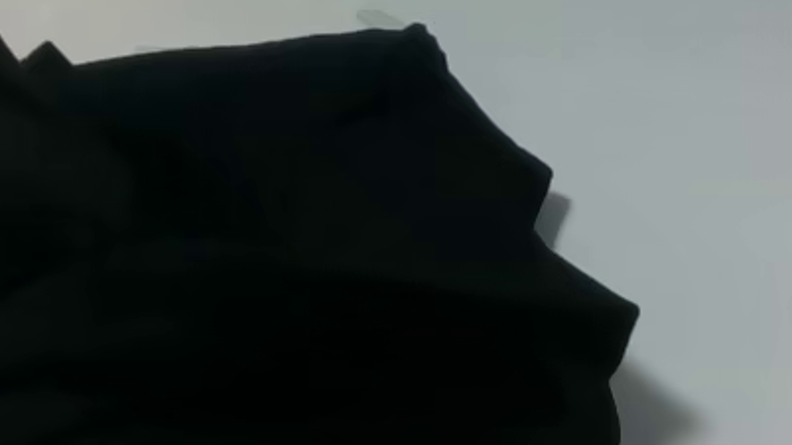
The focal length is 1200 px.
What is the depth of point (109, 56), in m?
0.568
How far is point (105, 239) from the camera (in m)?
0.375
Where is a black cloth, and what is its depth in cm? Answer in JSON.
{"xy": [331, 343], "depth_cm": 35.7}
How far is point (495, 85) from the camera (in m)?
0.557
